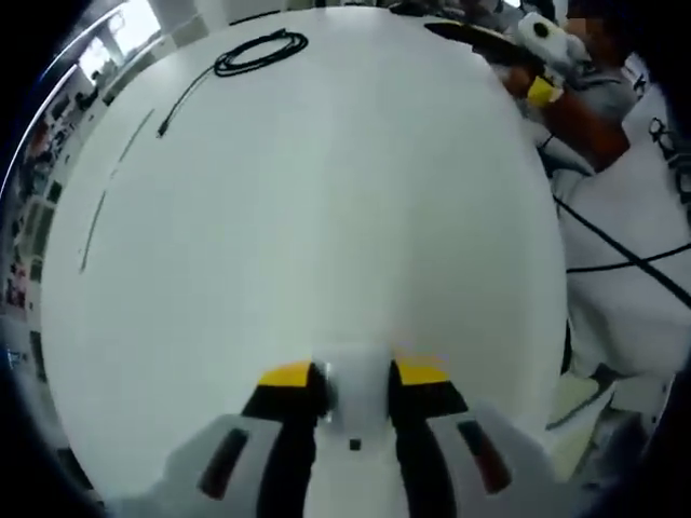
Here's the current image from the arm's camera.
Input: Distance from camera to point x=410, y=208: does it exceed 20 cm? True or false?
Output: False
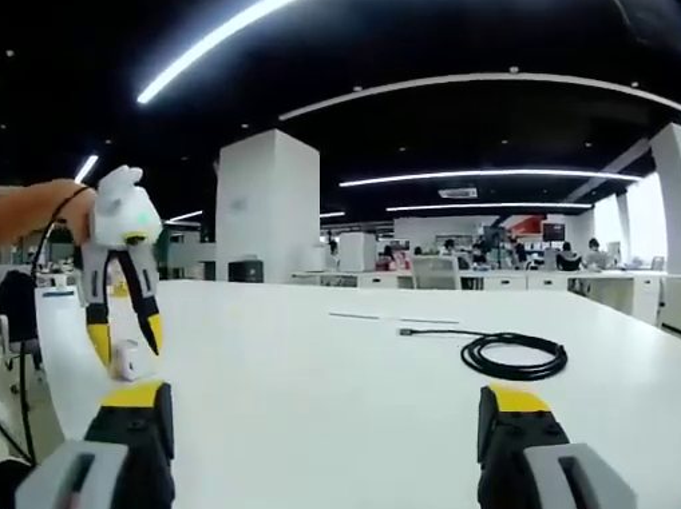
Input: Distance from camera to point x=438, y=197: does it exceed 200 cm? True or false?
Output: True
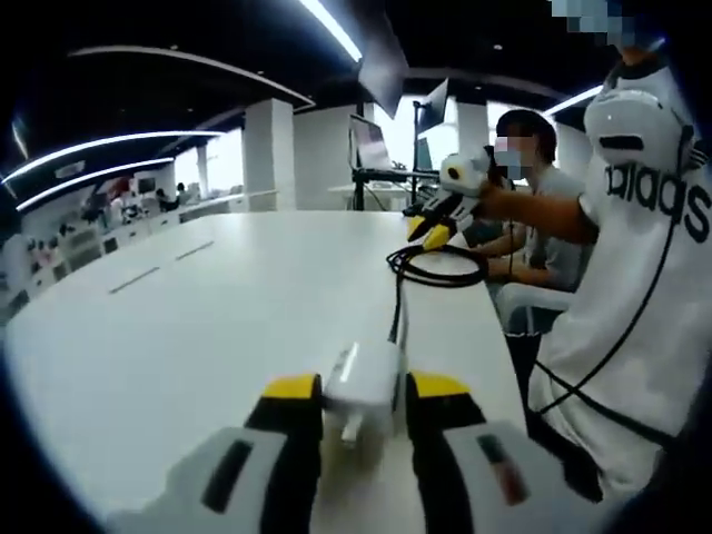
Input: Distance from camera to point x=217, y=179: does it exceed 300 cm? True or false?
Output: True
